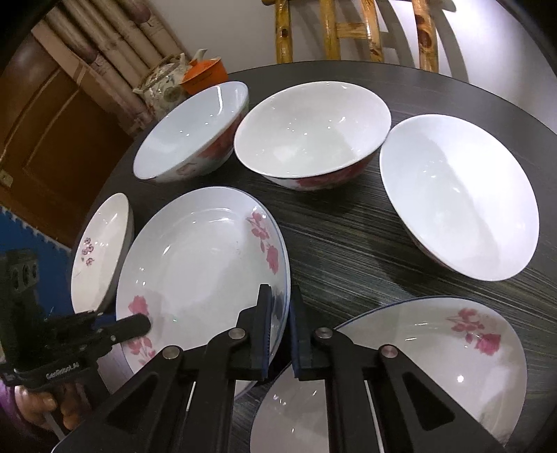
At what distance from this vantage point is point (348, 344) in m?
0.07

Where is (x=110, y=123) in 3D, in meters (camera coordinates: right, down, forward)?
(-0.714, -0.476, 0.602)

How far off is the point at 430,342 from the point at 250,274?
121mm

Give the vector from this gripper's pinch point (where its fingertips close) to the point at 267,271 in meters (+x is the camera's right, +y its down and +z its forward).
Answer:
(-0.008, -0.014, 0.005)

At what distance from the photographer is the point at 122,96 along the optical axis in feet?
1.61

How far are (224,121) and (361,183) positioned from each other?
15.2 centimetres

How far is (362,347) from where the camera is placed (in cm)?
6.8

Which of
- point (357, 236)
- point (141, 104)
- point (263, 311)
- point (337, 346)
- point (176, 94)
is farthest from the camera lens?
point (141, 104)

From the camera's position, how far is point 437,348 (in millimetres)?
81

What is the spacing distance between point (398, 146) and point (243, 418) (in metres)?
0.19

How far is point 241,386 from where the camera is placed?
0.303 feet

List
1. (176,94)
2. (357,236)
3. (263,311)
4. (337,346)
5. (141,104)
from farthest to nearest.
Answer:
(141,104) > (176,94) > (357,236) > (263,311) > (337,346)

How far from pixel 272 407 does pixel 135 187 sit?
331 mm

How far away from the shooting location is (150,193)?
243mm

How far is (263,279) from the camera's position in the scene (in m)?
0.14

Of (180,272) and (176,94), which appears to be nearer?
(180,272)

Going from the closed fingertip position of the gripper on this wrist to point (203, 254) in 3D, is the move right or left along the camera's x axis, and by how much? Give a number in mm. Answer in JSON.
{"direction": "left", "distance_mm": 61}

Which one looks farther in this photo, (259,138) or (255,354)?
(259,138)

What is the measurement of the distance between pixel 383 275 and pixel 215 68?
1.183 ft

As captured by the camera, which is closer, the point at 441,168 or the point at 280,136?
the point at 441,168

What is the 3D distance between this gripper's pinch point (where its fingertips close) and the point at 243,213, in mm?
64

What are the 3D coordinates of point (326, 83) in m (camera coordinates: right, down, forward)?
(0.037, -0.119, 0.134)

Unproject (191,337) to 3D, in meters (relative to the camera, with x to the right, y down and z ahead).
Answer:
(-0.066, 0.077, 0.140)

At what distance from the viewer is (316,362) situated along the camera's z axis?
6.3cm

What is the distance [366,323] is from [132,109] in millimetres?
906

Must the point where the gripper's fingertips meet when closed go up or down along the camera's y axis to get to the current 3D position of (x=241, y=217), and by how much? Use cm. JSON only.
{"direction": "up", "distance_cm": 5.1}

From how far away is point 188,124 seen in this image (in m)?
0.22
